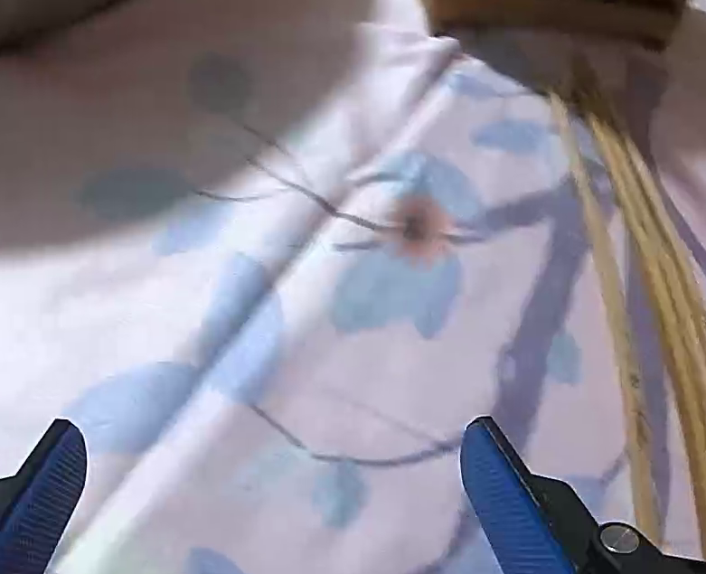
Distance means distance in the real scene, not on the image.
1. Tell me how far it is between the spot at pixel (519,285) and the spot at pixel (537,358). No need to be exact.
26 mm
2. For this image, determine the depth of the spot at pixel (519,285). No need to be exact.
186 mm
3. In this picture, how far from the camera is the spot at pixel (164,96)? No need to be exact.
217 mm
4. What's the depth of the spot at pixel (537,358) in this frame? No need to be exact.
174 mm
